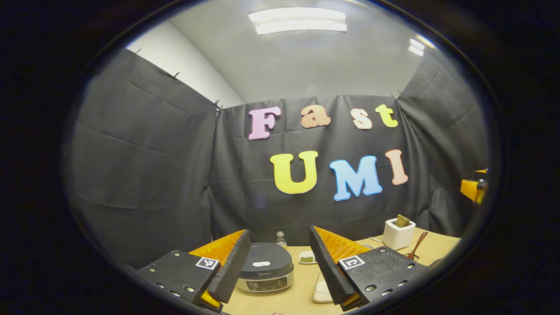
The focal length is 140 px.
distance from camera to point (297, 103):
1.19 metres
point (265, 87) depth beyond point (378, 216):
2.03 metres
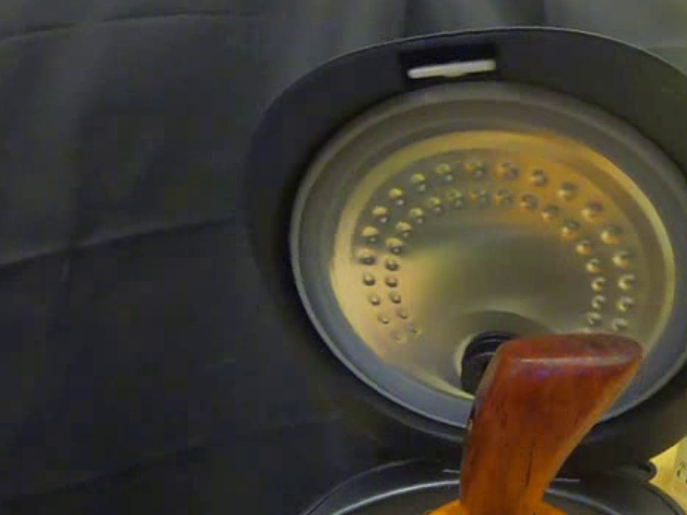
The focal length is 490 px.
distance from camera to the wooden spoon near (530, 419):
0.08 metres
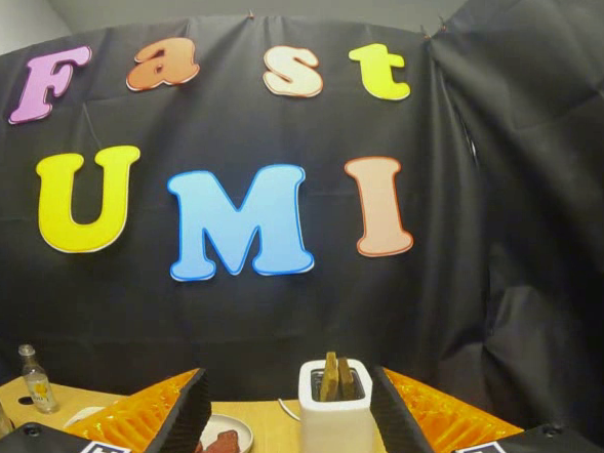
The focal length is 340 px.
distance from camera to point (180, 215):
0.79 metres
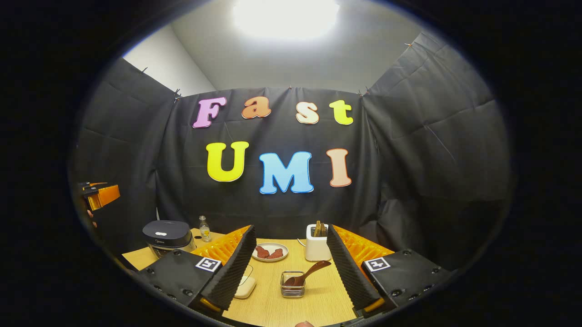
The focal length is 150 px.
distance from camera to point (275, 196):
0.95 metres
